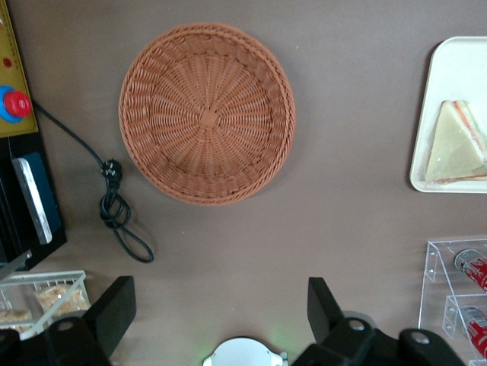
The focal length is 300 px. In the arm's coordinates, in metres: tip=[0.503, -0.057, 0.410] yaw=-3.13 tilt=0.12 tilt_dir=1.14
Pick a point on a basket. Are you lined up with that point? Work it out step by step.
Basket: pixel (207, 104)
Going straight down, the gripper lands at: (248, 157)
Gap right in the picture ~ -0.071 m
Gap up in the picture ~ 0.094 m
Picture right, in the arm's axes = (cos(yaw), sin(yaw)) = (cos(-3.13), sin(-3.13)) = (-1.000, -0.012)
Picture up, in the arm's axes = (-sin(yaw), cos(yaw)) = (0.012, -1.000)
Move = gap right * picture right + gap up * picture up = -0.071 * (-1.000, -0.012) + 0.094 * (0.012, -1.000) = (0.072, -0.093) m
Goal = tip + move = (0.503, -0.057) + (0.072, -0.093) = (0.575, -0.150) m
Length of the move = sqrt(0.072**2 + (-0.093)**2) = 0.118 m
Lined up (within 0.02 m)? 0.118 >= 0.02, so no
